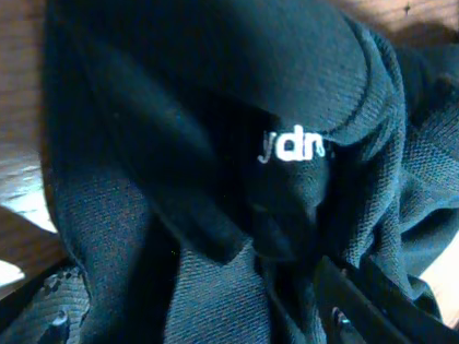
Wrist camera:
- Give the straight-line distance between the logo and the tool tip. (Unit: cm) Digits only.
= 4.5
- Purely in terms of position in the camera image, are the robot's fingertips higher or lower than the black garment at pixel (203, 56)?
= lower
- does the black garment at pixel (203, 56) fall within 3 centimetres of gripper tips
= nope
